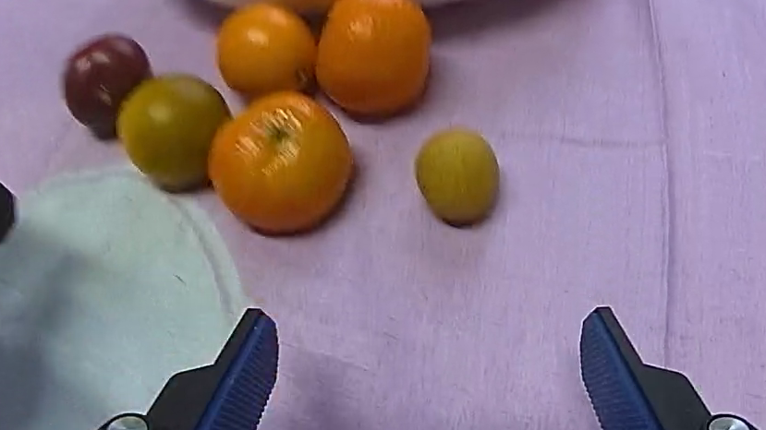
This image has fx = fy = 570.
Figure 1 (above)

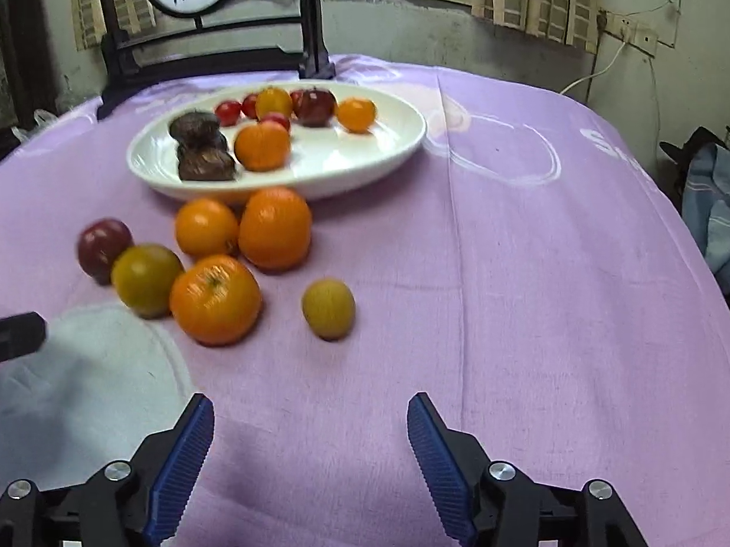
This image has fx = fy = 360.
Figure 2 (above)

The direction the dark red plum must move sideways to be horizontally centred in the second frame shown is right.
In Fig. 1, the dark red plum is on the left.
